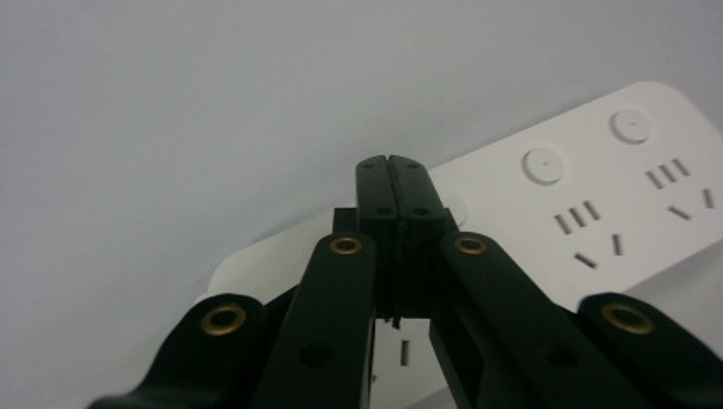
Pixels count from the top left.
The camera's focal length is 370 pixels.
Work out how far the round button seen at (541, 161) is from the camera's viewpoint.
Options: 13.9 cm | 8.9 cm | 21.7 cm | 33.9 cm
13.9 cm
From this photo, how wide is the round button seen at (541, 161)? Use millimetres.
14 mm
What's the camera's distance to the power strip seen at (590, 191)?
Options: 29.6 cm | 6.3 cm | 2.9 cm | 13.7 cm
13.7 cm
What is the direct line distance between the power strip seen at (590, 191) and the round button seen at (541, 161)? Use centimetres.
2.1 cm
